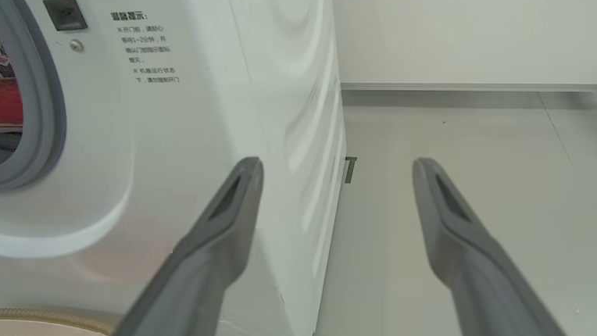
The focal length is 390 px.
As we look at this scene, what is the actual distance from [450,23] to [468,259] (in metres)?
0.866

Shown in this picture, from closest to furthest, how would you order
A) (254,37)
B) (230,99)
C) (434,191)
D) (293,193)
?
(434,191) < (230,99) < (254,37) < (293,193)

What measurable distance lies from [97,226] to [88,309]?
175 mm

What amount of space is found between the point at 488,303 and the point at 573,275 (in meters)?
0.660

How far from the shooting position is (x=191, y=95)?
0.258 m

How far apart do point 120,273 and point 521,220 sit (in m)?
0.644

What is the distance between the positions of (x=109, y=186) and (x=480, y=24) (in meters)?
0.790

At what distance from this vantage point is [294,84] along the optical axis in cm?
43.6

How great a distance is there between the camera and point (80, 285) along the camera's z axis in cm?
46.4

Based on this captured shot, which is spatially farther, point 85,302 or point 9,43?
point 85,302

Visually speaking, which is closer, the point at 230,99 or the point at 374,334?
the point at 230,99

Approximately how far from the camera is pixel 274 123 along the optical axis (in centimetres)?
36.9

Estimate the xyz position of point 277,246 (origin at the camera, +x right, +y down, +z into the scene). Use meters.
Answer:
(-0.023, 0.077, 0.381)

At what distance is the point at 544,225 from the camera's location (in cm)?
65.6

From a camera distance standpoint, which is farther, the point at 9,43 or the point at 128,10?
the point at 9,43

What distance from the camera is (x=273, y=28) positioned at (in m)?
0.361

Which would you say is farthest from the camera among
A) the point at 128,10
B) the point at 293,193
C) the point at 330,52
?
the point at 330,52

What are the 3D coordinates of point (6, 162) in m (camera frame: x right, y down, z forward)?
(-0.276, -0.006, 0.370)

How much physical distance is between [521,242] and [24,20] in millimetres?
718

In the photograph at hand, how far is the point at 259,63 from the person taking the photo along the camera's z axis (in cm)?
32.5

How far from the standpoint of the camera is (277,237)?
1.247ft

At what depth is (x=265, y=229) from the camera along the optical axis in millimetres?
347

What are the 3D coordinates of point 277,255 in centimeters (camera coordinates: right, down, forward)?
(-2.3, 8.7, 38.6)
